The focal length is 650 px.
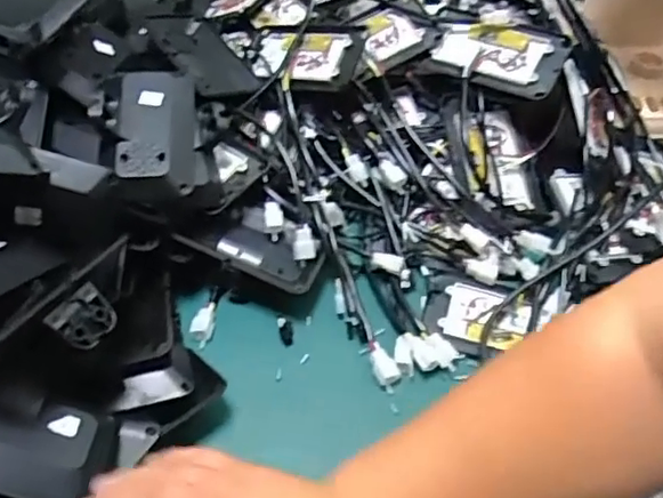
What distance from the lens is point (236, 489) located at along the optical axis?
15.21 inches

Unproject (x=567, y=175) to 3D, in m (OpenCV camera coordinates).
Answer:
(0.263, -0.083, 0.735)

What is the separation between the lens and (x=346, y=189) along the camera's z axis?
28.41 inches

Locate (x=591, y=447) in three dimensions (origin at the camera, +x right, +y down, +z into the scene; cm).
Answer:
(12.9, 9.8, 33.7)

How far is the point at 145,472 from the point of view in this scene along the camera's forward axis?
391mm

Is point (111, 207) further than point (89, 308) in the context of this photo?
Yes

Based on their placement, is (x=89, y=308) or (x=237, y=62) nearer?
(x=89, y=308)

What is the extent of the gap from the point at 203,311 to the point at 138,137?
178 mm

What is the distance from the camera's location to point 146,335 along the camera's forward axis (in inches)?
22.73

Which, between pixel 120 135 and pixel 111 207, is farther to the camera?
pixel 120 135

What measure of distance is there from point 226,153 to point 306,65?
0.479ft

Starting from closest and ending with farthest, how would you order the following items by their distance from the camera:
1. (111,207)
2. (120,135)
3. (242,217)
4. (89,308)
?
(89,308) < (111,207) < (120,135) < (242,217)

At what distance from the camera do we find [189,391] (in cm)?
54.2

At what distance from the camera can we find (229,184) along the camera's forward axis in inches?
25.69

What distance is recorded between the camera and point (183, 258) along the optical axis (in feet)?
2.035

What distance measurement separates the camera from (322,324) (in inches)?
25.24

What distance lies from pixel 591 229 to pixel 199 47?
0.485 m

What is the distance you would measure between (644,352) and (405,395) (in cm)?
29.4

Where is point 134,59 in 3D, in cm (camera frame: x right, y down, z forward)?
(-23.6, -22.6, 76.1)

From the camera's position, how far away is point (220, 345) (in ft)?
2.048

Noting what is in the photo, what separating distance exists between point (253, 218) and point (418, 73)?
0.848ft

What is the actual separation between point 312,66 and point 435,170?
0.594 ft

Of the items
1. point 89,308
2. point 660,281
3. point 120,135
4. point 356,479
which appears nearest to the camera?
point 660,281
